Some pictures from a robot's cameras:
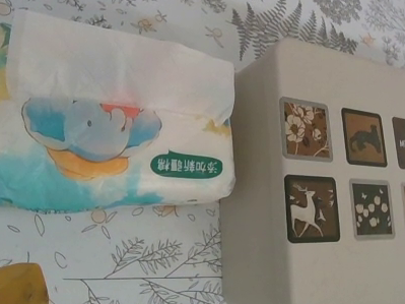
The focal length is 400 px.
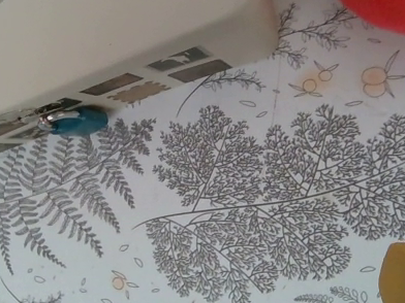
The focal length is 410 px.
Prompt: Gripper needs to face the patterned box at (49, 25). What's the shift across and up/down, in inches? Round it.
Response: 2 to the left / 1 up

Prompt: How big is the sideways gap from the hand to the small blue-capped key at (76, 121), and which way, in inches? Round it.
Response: 2 to the left

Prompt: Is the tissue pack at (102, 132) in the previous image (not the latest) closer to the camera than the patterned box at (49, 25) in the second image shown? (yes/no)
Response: No

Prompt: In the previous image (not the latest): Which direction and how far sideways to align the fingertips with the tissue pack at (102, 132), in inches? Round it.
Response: 3 to the left

